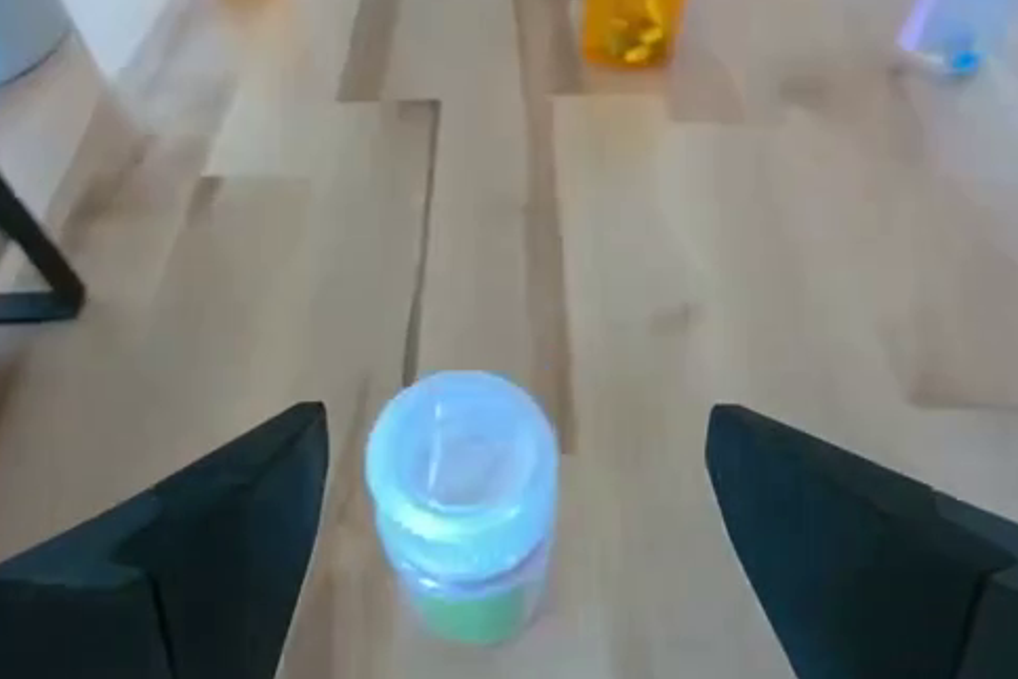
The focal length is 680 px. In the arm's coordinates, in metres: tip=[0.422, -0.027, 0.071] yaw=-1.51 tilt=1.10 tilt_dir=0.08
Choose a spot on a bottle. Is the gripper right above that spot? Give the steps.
Bottle: pixel (459, 486)
Where the gripper would land: (520, 477)
Offset right in the image ≈ -0.010 m
Offset up in the image ≈ -0.001 m
Image right, in the arm's axes = (cos(yaw), sin(yaw)) = (cos(-1.51), sin(-1.51)) = (0.061, -0.998)
Image up, in the arm's axes = (-sin(yaw), cos(yaw)) = (0.998, 0.061)
Move = offset right × image right + offset up × image up = -0.010 × (0.061, -0.998) + (-0.001) × (0.998, 0.061) = (-0.002, 0.010) m
Goal = tip + move = (0.422, -0.027) + (-0.002, 0.010) = (0.420, -0.017) m
Length of the move = √((-0.002)² + 0.010²) = 0.010 m
Lined up (within 0.02 m)? 0.010 < 0.02, so yes
